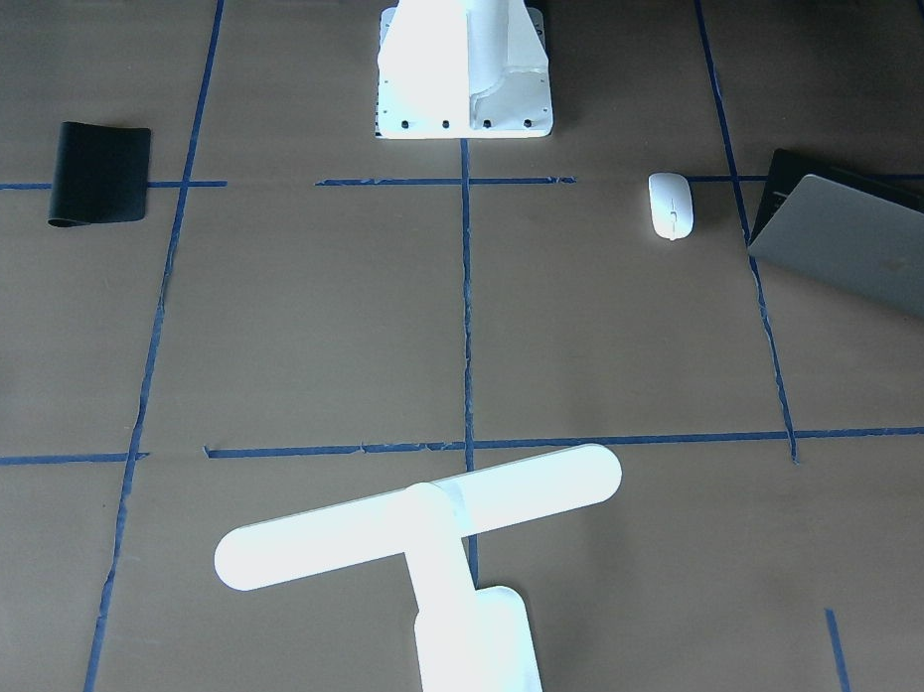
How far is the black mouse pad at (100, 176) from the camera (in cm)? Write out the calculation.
Edge pixels: (52, 173), (148, 179)
True size ≈ 12.8 cm
Apparent size = √((148 - 52)² + (179 - 173)²) = 96 px
Focal length ≈ 690 px
Depth = focal length × true size / apparent size = 690 × 12.8 / 96 = 92.0 cm
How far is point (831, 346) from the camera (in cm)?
91.9
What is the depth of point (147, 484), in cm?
80.4
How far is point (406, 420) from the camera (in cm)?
84.5
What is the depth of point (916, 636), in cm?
76.7
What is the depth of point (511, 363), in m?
0.88
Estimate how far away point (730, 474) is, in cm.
83.9
